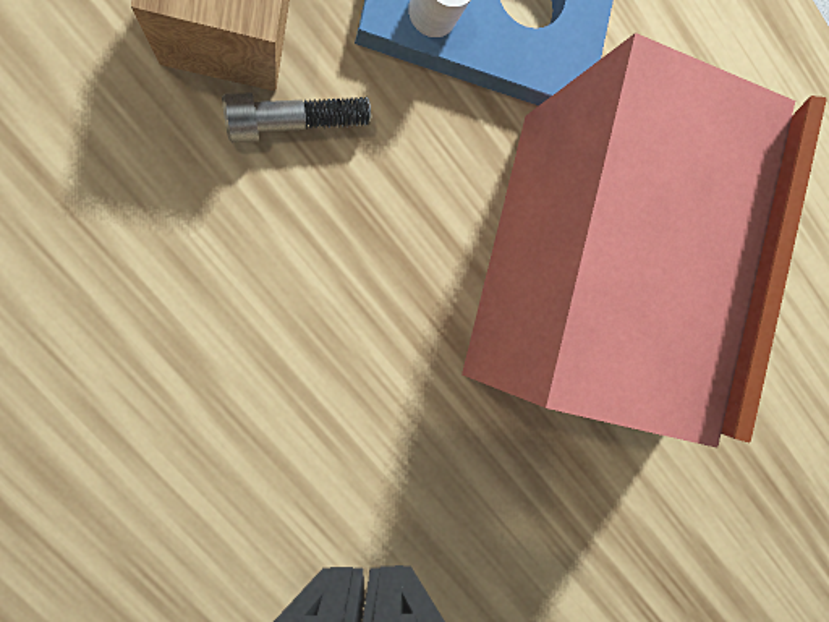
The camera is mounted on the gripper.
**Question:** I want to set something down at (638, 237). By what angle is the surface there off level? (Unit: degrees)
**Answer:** ~0°

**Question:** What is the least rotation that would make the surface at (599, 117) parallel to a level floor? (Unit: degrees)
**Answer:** ~90°

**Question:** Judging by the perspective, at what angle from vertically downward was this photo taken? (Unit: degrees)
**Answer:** ~14°

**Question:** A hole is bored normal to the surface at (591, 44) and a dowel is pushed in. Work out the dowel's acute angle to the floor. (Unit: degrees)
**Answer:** ~90°

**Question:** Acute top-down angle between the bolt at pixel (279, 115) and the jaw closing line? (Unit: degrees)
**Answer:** ~6°

